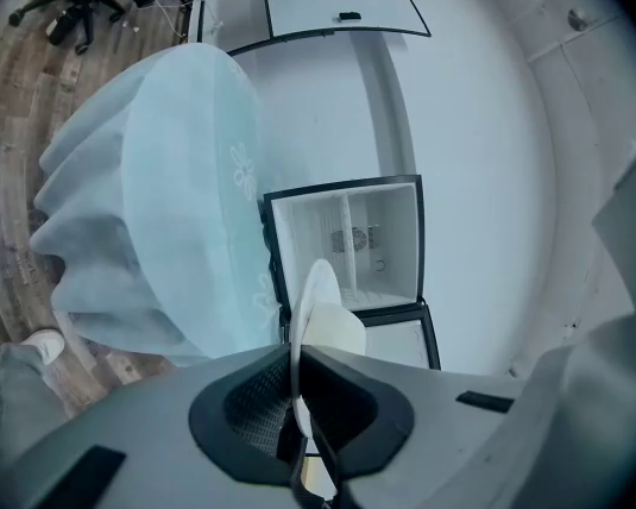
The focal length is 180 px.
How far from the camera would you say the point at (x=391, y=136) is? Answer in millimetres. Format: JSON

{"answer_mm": 910}

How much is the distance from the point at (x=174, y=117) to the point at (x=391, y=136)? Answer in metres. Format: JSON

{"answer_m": 1.099}

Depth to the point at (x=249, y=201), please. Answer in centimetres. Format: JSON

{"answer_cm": 42.4}

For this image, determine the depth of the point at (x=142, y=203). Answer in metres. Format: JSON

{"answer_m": 0.131}

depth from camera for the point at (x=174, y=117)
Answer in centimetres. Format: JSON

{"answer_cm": 16.5}

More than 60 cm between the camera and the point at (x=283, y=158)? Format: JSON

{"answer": true}

